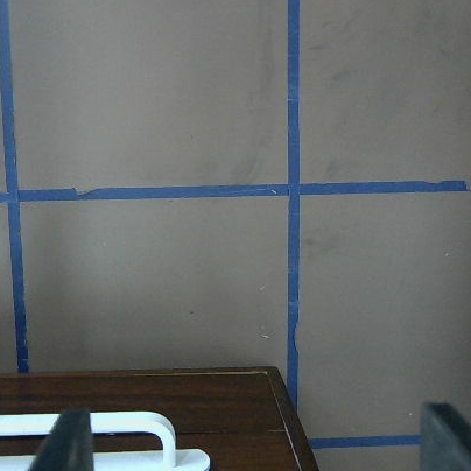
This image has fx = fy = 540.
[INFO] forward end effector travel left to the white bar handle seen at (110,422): 153 mm
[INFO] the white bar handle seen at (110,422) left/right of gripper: left
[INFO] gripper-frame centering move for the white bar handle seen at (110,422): left 73 mm and down 76 mm
